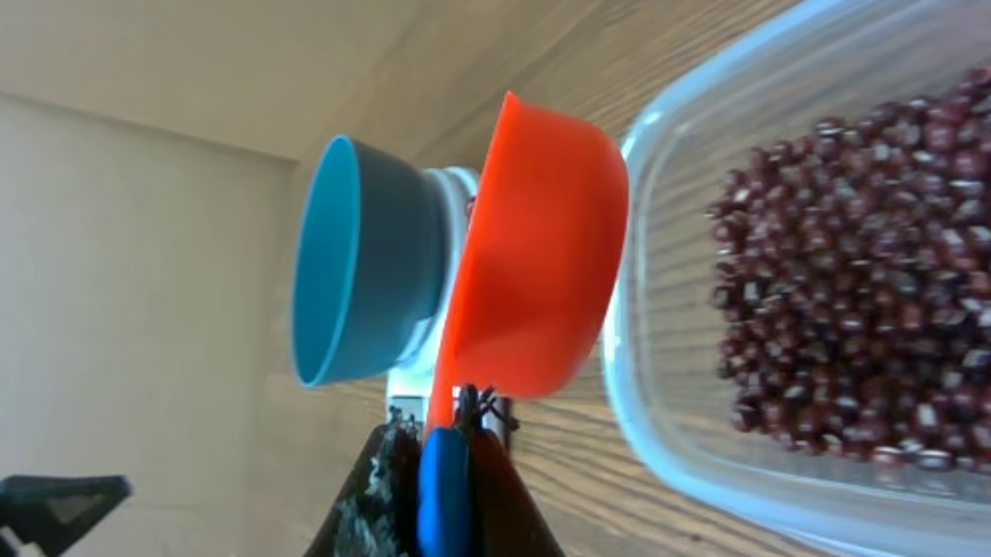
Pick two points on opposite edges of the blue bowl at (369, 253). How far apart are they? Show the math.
Physical size ≈ 13.8 cm
Edges: (359, 378), (380, 153)
Size in the image = √((380 − 359)² + (378 − 153)²) = 226 px
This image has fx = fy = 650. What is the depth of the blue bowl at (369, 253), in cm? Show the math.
Distance from the camera = focal length × physical size / size in the image = 650 × 13.8 / 226 = 39.7 cm
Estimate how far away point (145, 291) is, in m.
1.122
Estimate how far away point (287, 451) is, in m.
0.891
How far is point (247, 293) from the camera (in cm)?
119.2
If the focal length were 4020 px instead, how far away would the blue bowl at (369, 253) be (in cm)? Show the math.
Distance from the camera = focal length × physical size / size in the image = 4020 × 13.8 / 226 = 245.5 cm
